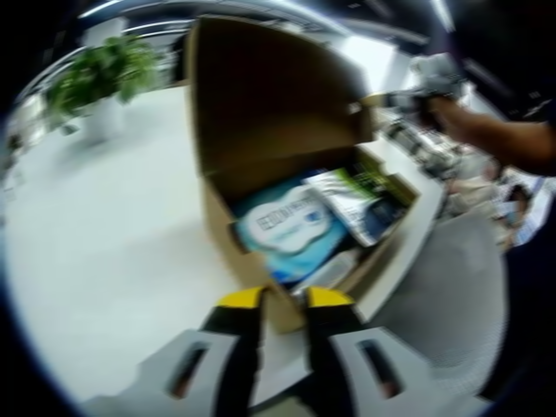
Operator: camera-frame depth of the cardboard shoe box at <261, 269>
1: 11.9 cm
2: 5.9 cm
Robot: 1
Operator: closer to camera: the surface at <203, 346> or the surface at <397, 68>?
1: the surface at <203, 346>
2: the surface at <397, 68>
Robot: 1
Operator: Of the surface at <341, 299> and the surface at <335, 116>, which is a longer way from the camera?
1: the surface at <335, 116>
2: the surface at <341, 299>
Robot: 1
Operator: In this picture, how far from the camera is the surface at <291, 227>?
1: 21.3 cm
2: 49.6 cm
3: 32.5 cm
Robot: 1
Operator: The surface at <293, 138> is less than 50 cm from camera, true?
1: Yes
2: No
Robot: 1
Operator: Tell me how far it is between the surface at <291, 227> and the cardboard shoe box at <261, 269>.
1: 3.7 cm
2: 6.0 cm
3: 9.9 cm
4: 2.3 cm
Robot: 3
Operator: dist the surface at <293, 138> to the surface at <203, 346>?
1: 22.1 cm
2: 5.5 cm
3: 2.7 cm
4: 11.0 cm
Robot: 1
